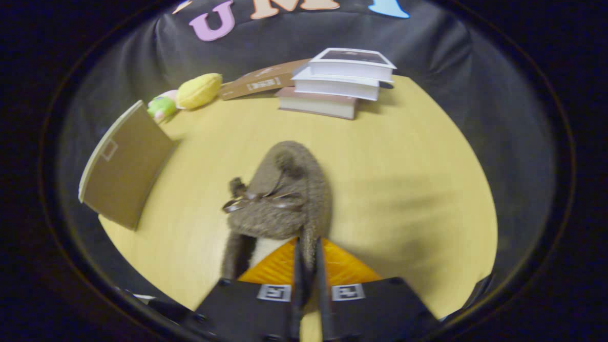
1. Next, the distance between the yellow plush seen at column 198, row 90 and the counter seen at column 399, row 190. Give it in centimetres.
60.4 centimetres
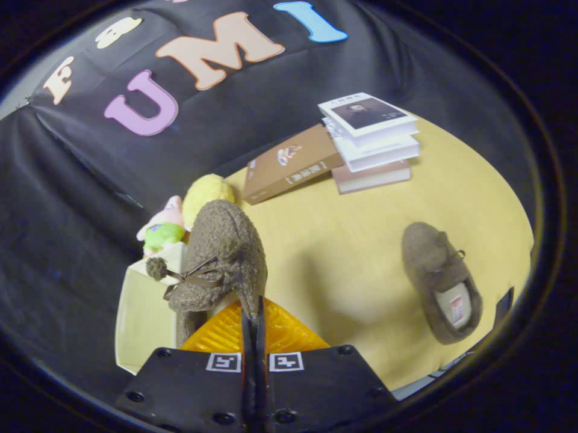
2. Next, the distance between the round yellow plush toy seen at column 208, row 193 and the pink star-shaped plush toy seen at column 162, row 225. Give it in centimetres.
19.9 centimetres
